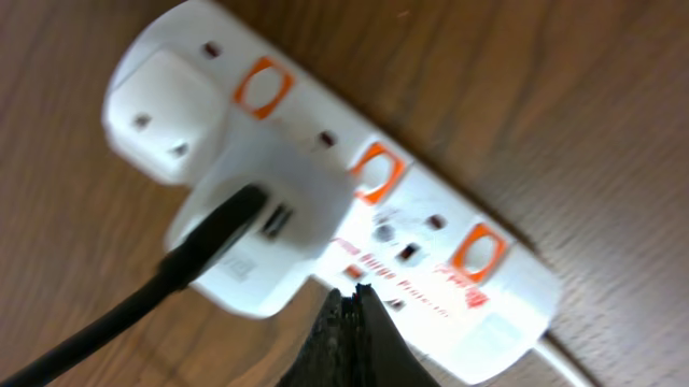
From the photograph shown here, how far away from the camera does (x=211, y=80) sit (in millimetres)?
132

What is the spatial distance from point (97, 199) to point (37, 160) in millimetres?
37

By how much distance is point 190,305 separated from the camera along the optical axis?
20.0 cm

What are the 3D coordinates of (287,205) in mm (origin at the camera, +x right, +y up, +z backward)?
(-17, -4, -108)

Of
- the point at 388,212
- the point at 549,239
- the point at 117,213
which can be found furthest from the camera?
the point at 117,213

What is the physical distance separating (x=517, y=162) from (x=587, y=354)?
0.363 ft

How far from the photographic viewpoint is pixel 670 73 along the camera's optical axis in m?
0.137

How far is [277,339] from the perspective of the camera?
19.9 cm

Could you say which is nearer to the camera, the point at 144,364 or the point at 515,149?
the point at 515,149

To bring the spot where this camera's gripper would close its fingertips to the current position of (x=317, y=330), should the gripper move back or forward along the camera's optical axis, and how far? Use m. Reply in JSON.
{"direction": "back", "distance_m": 0.024}

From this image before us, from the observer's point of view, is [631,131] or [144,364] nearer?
[631,131]

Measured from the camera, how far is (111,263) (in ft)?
0.651

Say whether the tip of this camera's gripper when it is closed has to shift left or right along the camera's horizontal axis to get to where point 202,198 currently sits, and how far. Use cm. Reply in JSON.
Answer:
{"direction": "left", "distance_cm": 4.4}

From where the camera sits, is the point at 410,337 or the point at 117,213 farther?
the point at 117,213

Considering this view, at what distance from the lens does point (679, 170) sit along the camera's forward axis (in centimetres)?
14.6

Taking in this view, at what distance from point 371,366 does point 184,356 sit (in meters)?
0.196

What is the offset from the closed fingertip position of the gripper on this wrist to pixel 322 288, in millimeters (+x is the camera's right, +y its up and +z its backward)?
(-10, -17, -91)

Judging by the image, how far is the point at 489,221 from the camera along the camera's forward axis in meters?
0.146

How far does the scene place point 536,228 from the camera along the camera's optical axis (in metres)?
0.162

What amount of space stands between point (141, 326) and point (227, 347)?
0.055 metres

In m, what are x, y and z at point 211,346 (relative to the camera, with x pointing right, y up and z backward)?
(-0.077, -0.093, -0.207)

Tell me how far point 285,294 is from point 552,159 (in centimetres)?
12.6

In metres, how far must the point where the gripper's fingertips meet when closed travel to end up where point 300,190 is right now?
0.039

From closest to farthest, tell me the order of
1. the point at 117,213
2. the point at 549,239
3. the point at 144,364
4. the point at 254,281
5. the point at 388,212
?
the point at 254,281, the point at 388,212, the point at 549,239, the point at 117,213, the point at 144,364

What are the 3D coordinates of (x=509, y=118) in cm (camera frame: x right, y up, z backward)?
(7.2, 3.1, -14.9)

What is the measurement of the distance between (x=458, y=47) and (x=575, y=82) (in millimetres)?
50

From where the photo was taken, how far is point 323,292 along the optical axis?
0.611 feet
